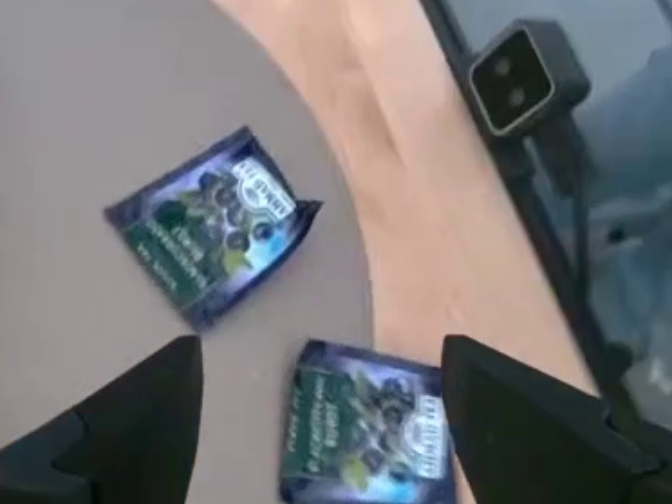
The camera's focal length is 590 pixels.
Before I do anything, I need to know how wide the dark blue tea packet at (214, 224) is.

0.073m

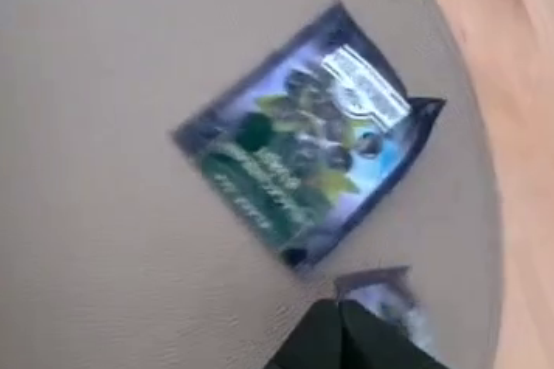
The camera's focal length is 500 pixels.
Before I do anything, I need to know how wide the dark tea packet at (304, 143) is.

0.073m

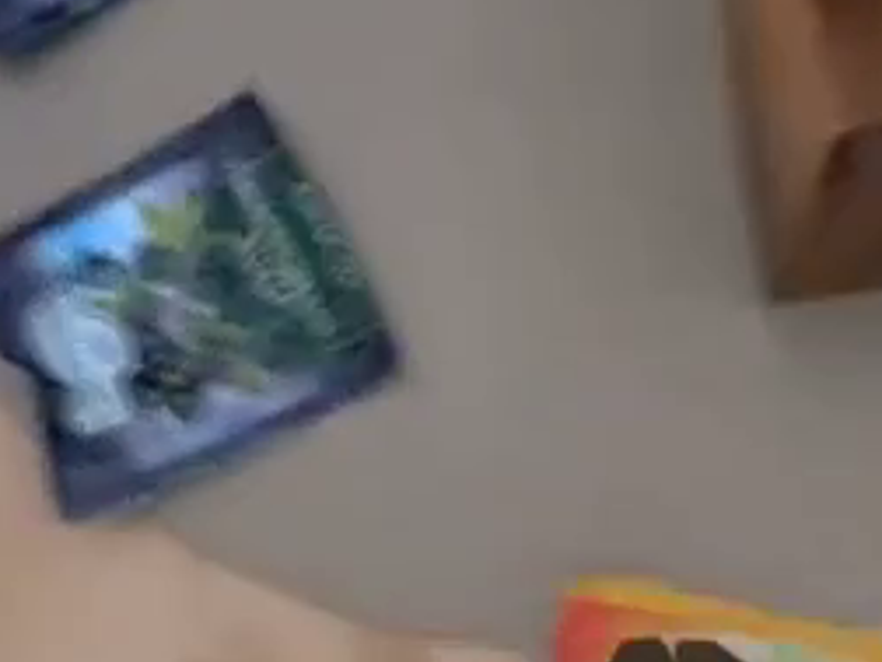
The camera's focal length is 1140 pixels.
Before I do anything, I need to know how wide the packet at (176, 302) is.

0.068m

